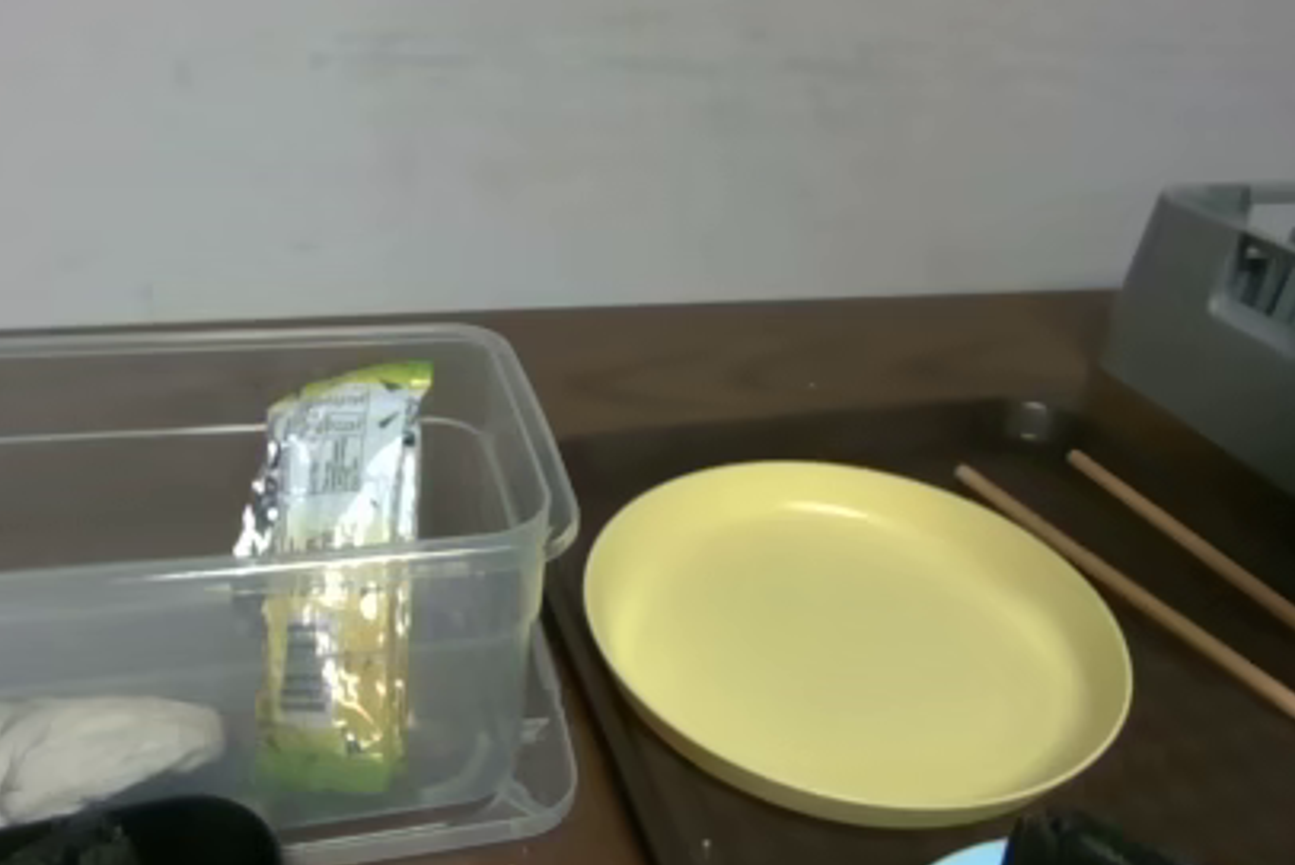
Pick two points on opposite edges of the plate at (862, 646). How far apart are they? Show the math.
Real size ≈ 17.9 cm
Edges: (587, 578), (1123, 712)
Size in pixels = √((1123 - 587)² + (712 - 578)²) = 552 px
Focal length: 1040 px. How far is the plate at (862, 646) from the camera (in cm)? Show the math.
Depth = focal length · real size / size in pixels = 1040 · 17.9 / 552 = 33.7 cm
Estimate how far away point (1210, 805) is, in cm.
31.7
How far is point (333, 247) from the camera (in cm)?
57.8
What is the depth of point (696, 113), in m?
0.580
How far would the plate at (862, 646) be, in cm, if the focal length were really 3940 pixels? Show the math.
Depth = focal length · real size / size in pixels = 3940 · 17.9 / 552 = 127.8 cm
